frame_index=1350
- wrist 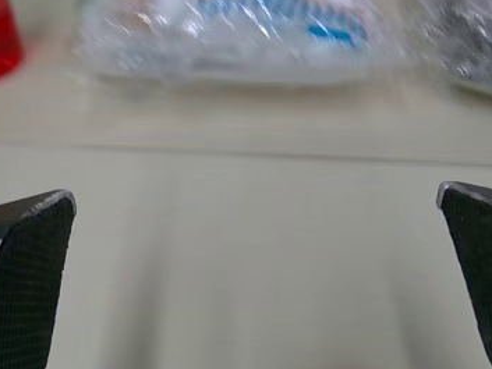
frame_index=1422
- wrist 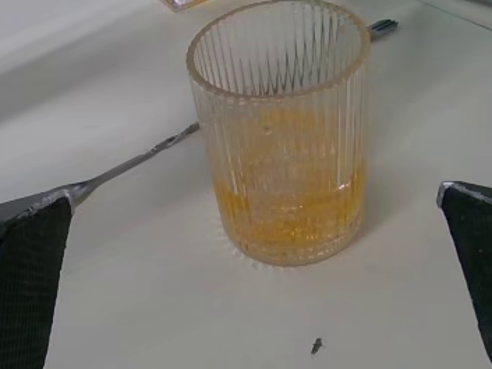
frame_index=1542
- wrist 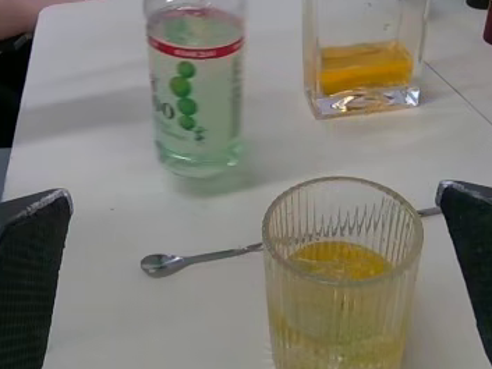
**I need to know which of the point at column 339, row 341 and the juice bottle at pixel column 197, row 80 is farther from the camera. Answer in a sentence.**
Checking the point at column 339, row 341 against the juice bottle at pixel column 197, row 80, the farther from the camera turns out to be the juice bottle at pixel column 197, row 80.

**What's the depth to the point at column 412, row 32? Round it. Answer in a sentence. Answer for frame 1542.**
Measured from the camera, the point at column 412, row 32 is 17 inches away.

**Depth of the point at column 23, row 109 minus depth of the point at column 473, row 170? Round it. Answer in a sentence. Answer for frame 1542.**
With the point at column 473, row 170 set to zero depth, the point at column 23, row 109 sits at 4 inches.

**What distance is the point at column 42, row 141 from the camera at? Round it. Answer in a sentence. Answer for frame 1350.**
The camera depth at the point at column 42, row 141 is 8 inches.

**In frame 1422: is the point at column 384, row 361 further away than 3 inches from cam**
yes

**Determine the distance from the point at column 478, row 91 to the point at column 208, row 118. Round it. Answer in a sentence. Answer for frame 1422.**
A string stretched from the point at column 478, row 91 to the point at column 208, row 118 would measure 7 inches.

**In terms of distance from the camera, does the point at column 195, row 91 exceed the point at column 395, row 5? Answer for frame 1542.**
no

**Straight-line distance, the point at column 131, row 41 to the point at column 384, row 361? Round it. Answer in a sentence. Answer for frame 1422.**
The distance from the point at column 131, row 41 to the point at column 384, row 361 is 11 inches.

